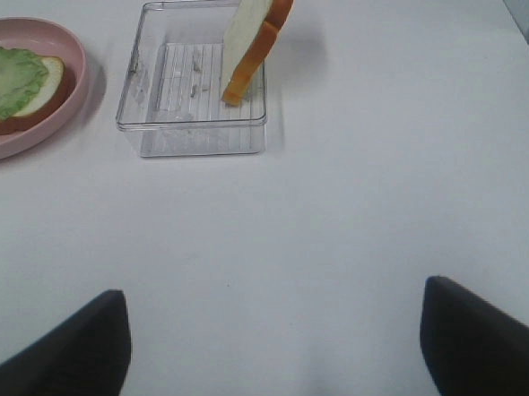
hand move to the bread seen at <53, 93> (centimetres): left 20.5 / up 1.0 / forward 36.2
